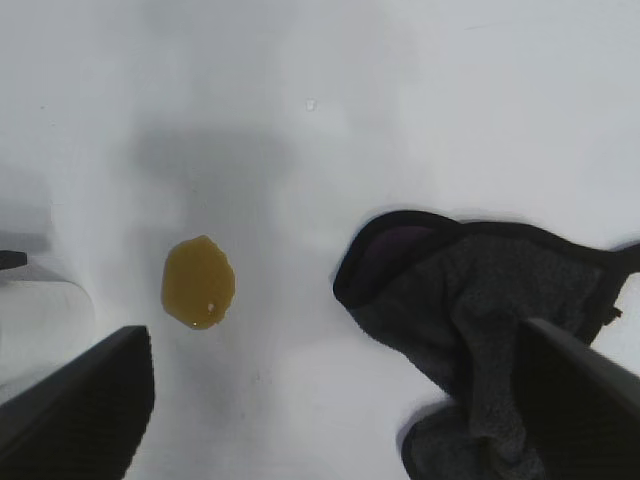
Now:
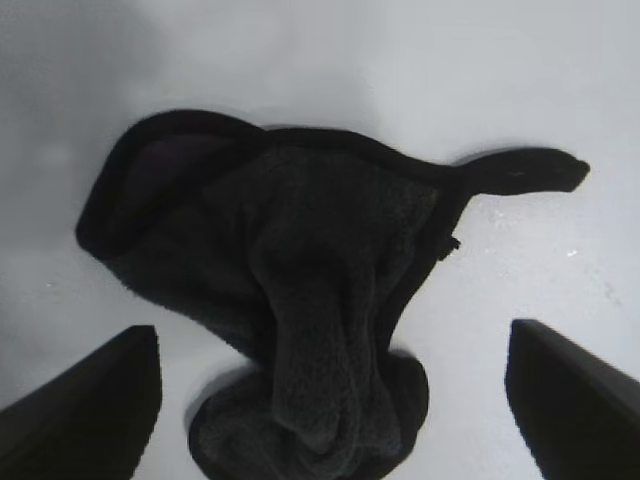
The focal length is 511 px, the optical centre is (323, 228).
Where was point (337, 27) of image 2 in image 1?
[514, 154]
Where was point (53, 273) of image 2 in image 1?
[310, 320]
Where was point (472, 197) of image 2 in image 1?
[630, 275]
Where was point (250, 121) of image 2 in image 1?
[449, 218]
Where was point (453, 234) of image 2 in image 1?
[615, 305]
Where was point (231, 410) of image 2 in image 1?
[435, 431]
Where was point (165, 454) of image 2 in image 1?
[381, 465]
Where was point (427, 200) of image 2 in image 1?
[591, 276]
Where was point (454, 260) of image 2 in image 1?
[616, 327]
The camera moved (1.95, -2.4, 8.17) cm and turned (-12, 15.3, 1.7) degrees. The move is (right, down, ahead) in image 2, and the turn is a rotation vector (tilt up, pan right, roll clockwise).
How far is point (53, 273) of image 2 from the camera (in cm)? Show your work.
Same point in image 1: (310, 320)
Lens distortion: small
Without the rotation = (310, 320) rotated by (12, -15.3, -1.7) degrees = (171, 215)
Parallax in x = 171 - 53 = 118 px
Pixels from centre = 171 - 323 = -152 px
Depth = (focal length * move right - pixels from centre * move ahead) / parallax = (511 * 1.95 - (-152) * 8.17) / 118 = (996.45 - (-1241.84)) / 118 = 2238.29 / 118 = 19.0 cm
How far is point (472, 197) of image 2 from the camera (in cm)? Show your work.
Same point in image 1: (630, 275)
Lens distortion: small
Without the rotation = (630, 275) rotated by (12, -15.3, -1.7) degrees = (467, 161)
Parallax in y = 161 - 197 = -36 px
Pixels from centre = 161 - 228 = -67 px
Depth = (focal length * move down - pixels from centre * move ahead) / parallax = (511 * (-2.4) - (-67) * 8.17) / (-36) = (-1226.4 - (-547.39)) / (-36) = -679.01 / (-36) = 18.9 cm
